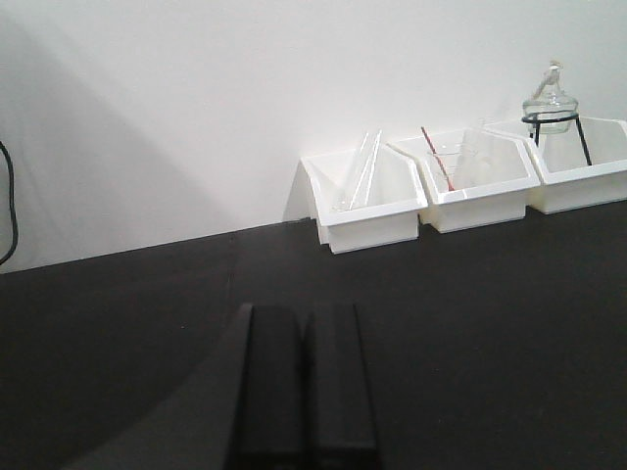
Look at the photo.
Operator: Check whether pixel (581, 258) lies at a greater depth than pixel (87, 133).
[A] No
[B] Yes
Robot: A
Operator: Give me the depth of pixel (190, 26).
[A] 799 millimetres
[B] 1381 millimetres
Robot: A
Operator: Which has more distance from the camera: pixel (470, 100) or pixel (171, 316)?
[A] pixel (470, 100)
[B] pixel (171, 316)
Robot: A
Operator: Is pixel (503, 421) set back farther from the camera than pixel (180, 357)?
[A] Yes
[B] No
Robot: B
